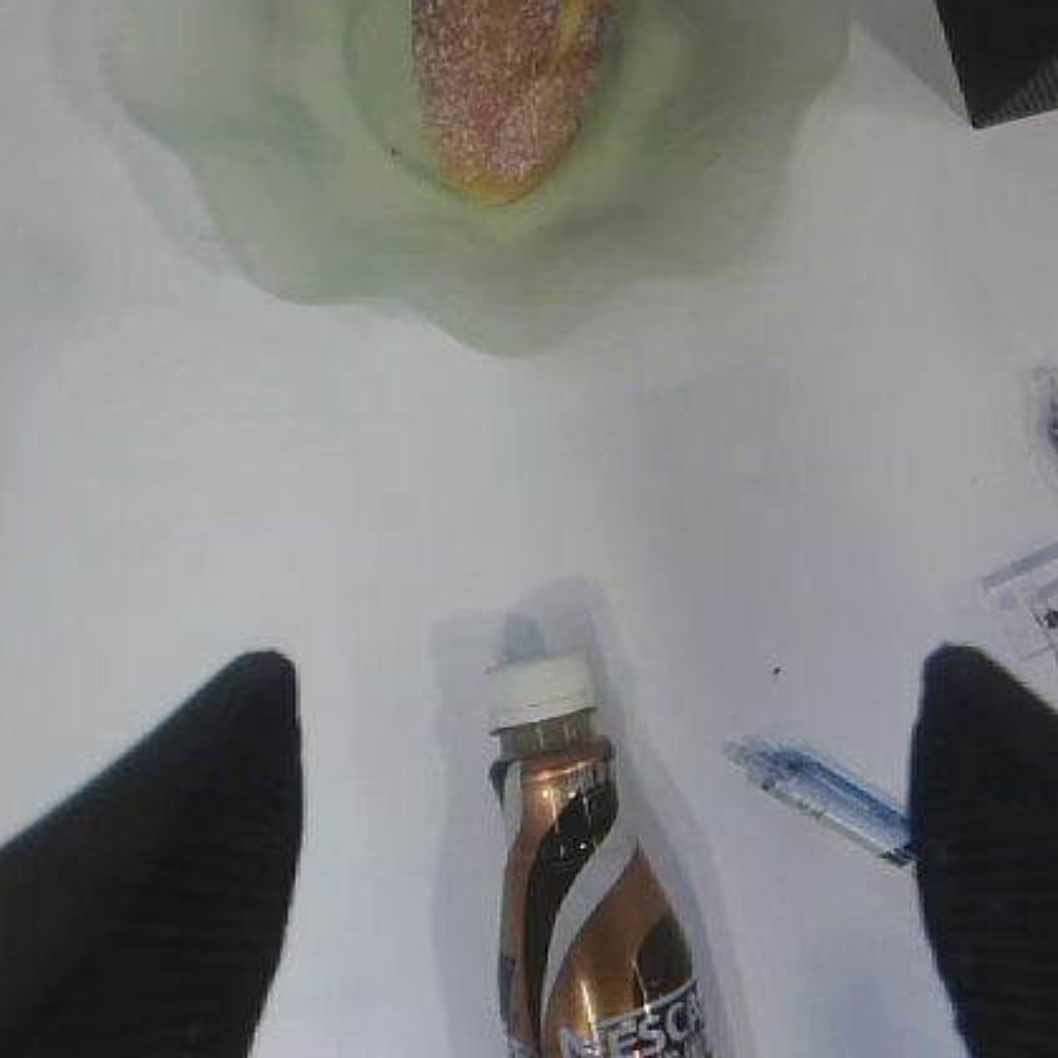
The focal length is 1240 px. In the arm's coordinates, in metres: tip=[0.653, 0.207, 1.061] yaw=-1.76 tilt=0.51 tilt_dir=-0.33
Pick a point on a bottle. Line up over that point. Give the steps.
Bottle: pixel (584, 910)
Going straight down, the gripper lands at: (523, 626)
Gap right in the image ≈ 0.016 m
Gap up in the image ≈ -0.075 m
Image right, in the arm's axes = (cos(yaw), sin(yaw)) = (cos(-1.76), sin(-1.76)) = (-0.188, -0.982)
Image up, in the arm's axes = (-sin(yaw), cos(yaw)) = (0.982, -0.188)
Move = gap right × image right + gap up × image up = 0.016 × (-0.188, -0.982) + (-0.075) × (0.982, -0.188) = (-0.077, -0.002) m
Goal = tip + move = (0.653, 0.207) + (-0.077, -0.002) = (0.576, 0.205) m
Distance to move = √((-0.077)² + (-0.002)²) = 0.077 m
Lined up before moving (within 0.02 m)? 0.077 ≥ 0.02, so no
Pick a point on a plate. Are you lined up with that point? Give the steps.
Plate: pixel (233, 178)
Going straight down, the gripper lands at: (523, 626)
Gap right in the image ≈ -0.089 m
Gap up in the image ≈ 0.131 m
Image right, in the arm's axes = (cos(yaw), sin(yaw)) = (cos(-1.76), sin(-1.76)) = (-0.188, -0.982)
Image up, in the arm's axes = (-sin(yaw), cos(yaw)) = (0.982, -0.188)
Move = gap right × image right + gap up × image up = -0.089 × (-0.188, -0.982) + 0.131 × (0.982, -0.188) = (0.145, 0.063) m
Goal = tip + move = (0.653, 0.207) + (0.145, 0.063) = (0.798, 0.270) m
Distance to move = √(0.145² + 0.063²) = 0.158 m
Lined up (within 0.02 m)? 0.158 ≥ 0.02, so no
